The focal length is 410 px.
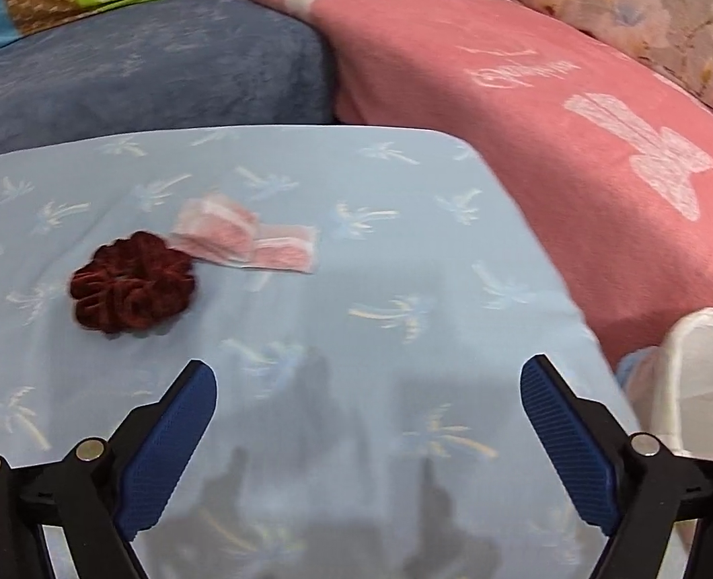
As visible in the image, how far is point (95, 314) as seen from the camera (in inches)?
8.15

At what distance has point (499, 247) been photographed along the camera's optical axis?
1.044 feet

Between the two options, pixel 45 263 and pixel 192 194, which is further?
pixel 192 194

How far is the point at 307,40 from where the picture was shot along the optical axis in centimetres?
58.8

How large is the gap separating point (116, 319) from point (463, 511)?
219mm

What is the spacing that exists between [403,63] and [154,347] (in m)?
0.46

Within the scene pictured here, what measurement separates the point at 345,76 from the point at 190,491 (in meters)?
0.62

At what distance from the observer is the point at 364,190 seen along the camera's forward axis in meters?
0.34

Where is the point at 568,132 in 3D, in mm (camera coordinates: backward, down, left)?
(-381, -164, -229)

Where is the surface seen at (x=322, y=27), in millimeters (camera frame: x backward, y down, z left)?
(-575, -422, 59)

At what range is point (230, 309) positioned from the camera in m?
0.25

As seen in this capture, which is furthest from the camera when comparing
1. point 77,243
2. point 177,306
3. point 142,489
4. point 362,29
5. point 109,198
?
point 362,29

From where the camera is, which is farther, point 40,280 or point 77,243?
point 77,243

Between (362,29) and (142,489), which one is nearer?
(142,489)

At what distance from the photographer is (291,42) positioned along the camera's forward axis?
1.890ft

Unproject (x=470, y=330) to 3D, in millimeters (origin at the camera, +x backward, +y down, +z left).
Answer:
(-265, 28, -75)

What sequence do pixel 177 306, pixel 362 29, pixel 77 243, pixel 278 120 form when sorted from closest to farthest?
pixel 177 306 → pixel 77 243 → pixel 362 29 → pixel 278 120

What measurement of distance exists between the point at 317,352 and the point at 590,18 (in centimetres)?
106.6

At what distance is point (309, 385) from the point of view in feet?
0.75

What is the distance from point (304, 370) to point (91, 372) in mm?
129

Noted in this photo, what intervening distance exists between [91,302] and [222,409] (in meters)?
0.10

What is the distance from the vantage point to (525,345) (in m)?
0.26

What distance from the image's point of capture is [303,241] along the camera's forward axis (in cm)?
28.1
